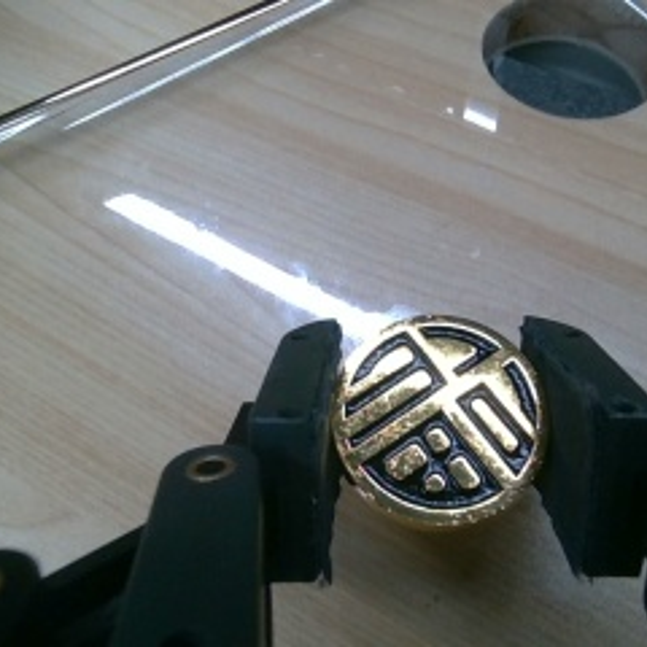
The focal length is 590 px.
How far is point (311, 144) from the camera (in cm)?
15.0
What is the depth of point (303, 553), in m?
0.072
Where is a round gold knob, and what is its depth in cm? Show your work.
Location: (435, 411)
Opposite edges: (438, 316), (438, 527)
Span in the image = 527 - 316 = 211 px
True span: about 2.9 cm
Distance = focal length * true span / span in the image = 590 * 2.9 / 211 = 8.1 cm
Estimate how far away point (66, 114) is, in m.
0.156
